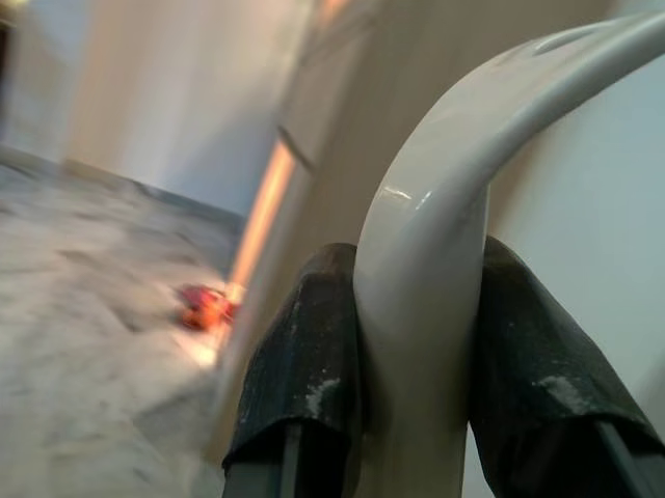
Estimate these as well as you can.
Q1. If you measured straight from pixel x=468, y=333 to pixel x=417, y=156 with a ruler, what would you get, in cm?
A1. 2.9 cm

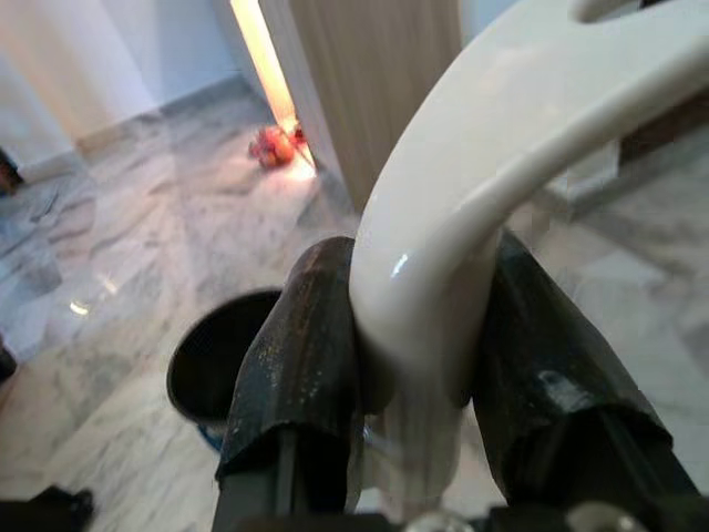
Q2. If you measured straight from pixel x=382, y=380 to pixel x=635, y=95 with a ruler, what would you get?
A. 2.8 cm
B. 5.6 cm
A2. B

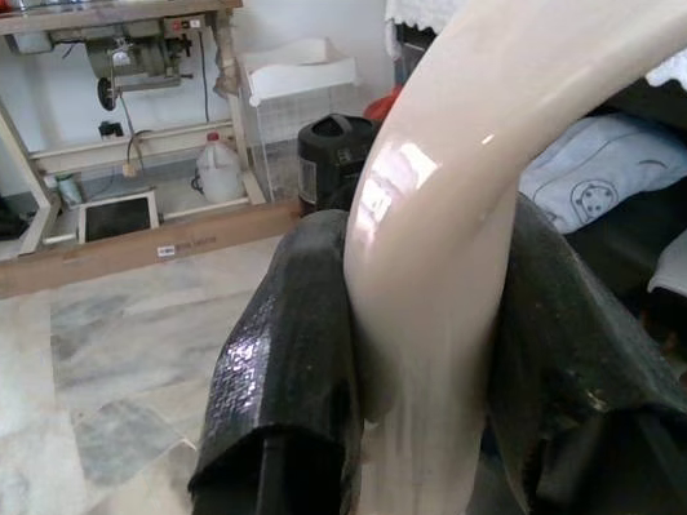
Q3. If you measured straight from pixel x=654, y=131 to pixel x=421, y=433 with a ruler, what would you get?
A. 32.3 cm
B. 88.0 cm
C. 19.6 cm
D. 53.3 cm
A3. B

